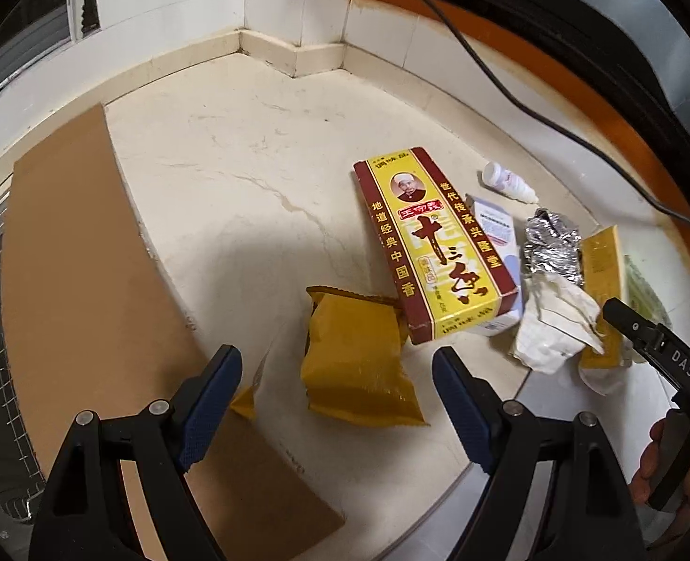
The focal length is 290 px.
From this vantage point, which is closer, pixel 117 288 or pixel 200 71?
pixel 117 288

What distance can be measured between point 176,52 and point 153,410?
50.4cm

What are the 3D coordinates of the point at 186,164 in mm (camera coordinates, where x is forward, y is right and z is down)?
(209, -137, -99)

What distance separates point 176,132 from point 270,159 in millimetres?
117

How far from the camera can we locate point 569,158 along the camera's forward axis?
8.28 inches

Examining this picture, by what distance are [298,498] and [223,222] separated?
17.8cm

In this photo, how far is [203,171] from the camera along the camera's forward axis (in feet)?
0.681

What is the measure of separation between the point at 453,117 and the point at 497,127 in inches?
2.14

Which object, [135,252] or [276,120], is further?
[276,120]

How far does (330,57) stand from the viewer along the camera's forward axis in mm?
318

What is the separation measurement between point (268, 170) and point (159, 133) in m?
0.144

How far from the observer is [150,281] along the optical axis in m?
0.158

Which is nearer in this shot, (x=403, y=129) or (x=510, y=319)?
(x=510, y=319)

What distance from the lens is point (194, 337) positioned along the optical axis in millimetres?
148

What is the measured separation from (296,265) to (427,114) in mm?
260

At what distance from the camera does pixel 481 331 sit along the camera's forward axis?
166mm

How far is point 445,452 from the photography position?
14.2cm

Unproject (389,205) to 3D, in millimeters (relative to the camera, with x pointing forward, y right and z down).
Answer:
(172, 27, -46)

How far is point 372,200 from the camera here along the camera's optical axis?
17.8 centimetres

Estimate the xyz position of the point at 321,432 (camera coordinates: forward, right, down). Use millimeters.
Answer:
(139, -13, 80)

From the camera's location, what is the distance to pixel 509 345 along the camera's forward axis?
7.00 inches
